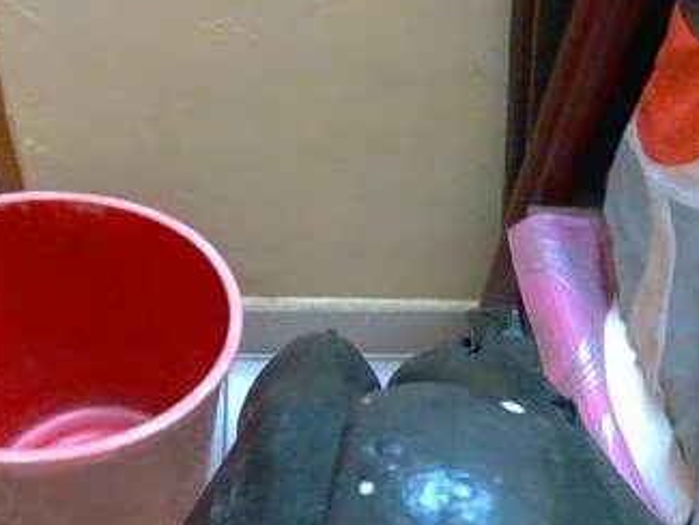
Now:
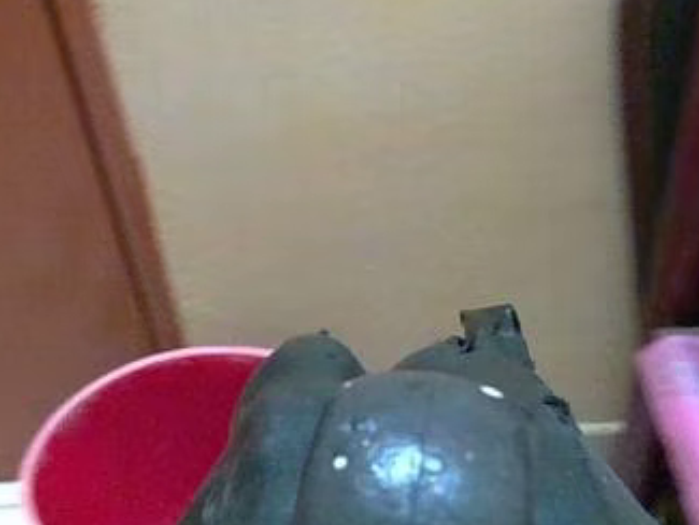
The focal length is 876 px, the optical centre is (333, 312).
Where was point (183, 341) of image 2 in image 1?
[21, 183]
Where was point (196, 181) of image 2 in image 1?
[42, 1]
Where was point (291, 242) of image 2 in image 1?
[149, 82]
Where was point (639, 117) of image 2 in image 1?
out of view
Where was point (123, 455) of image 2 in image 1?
out of view
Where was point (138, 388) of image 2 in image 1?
out of view
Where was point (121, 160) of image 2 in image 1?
out of view
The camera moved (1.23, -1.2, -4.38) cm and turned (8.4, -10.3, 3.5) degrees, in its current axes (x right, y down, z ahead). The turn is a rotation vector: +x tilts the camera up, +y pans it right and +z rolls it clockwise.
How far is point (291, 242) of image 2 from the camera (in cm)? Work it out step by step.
Match in image 1: (149, 82)
Lens distortion: small
Corrected for the turn = (149, 82) rotated by (-8.4, 10.3, -3.5) degrees = (303, 225)
Disparity in y = 225 - 242 = -17 px
Pixels from centre = 225 - 312 = -87 px
Depth = (focal length · move down - pixels from centre · move ahead) / disparity = (876 · (-1.2) - (-87) · (-4.38)) / (-17) = (-1051.2 - 381.06) / (-17) = -1432.26 / (-17) = 84.3 cm
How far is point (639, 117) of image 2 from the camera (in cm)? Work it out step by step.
Match in image 1: out of view, so can't triangulate
Depth ≈ 67.4 cm
